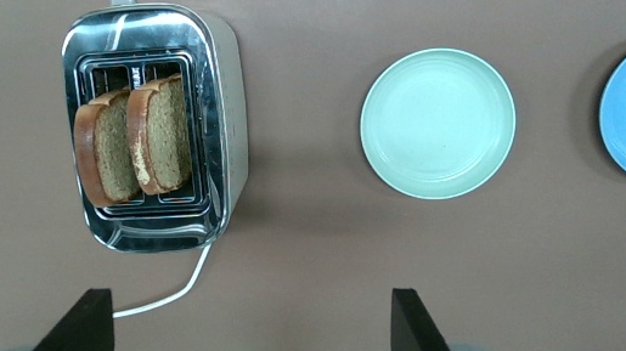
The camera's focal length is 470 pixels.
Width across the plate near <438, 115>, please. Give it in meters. 0.195
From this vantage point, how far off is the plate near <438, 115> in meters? 0.616
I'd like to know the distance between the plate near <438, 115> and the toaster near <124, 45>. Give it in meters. 0.398
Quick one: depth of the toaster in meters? 0.443
